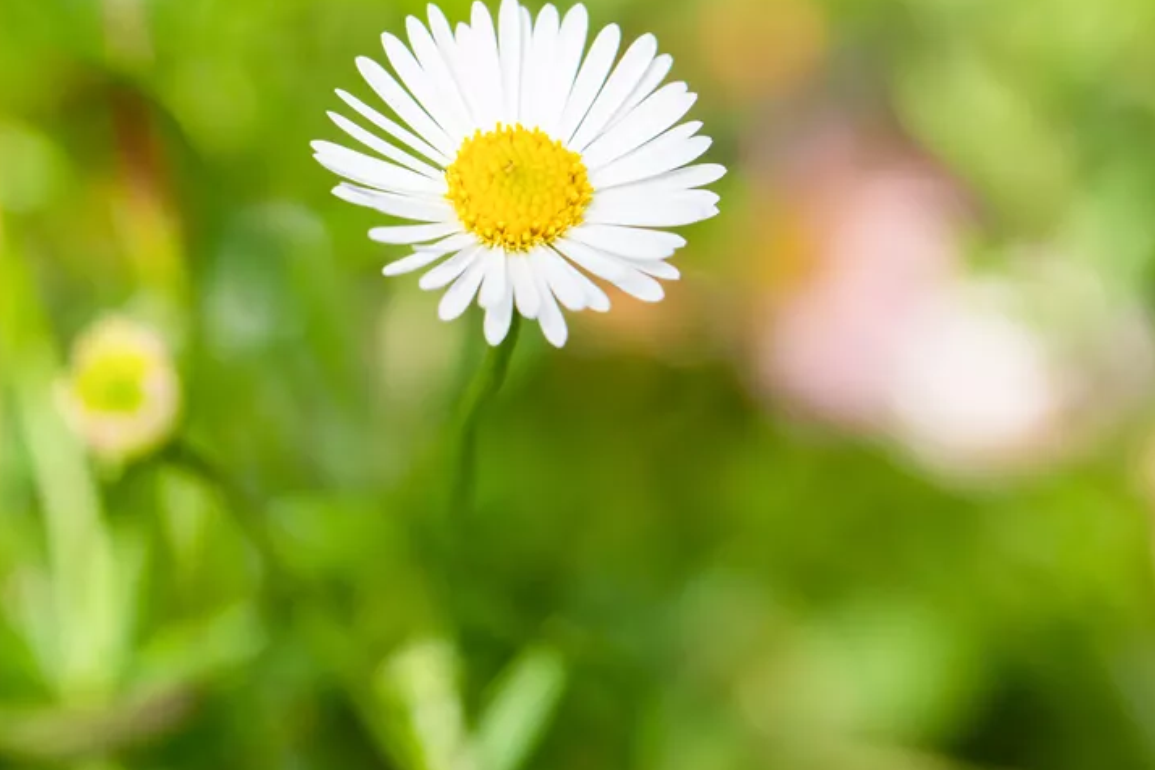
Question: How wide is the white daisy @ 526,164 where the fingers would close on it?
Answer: 2.0 cm

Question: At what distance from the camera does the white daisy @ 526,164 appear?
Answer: 11.8 cm

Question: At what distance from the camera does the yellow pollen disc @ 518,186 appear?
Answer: 11.7 cm

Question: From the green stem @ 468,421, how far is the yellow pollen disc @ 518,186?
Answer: 1.4 cm

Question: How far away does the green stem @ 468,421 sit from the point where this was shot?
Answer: 12.2 cm

